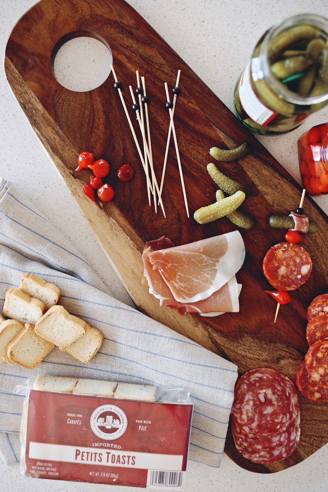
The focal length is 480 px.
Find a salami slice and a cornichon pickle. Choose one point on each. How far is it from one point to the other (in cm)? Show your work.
Salami slice: pixel (273, 452), depth ≈ 38.7 cm
Cornichon pickle: pixel (219, 208), depth ≈ 39.2 cm
Gap in the image plane ≈ 20.3 cm
Depth gap = 39.2 - 38.7 = 0.5 cm
Straight-line distance = √(gap in the image plane² + depth gap²) = √(20.3² + 0.5²) = 20.3 cm
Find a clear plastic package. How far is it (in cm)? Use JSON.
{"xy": [105, 433], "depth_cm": 36.4}
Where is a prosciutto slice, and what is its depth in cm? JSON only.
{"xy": [167, 296], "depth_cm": 39.6}
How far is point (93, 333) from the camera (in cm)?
39.3
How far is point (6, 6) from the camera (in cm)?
42.7
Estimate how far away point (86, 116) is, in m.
0.410
